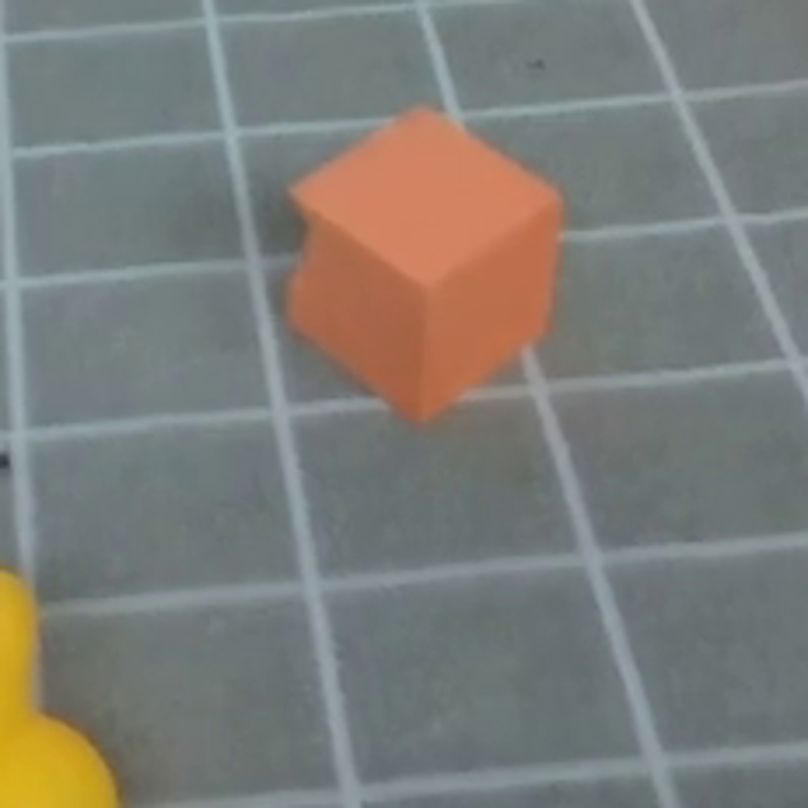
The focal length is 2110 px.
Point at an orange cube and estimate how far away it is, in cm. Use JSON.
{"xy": [428, 264], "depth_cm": 37.3}
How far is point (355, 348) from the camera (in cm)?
39.7
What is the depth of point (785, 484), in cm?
38.1
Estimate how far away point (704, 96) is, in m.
0.464
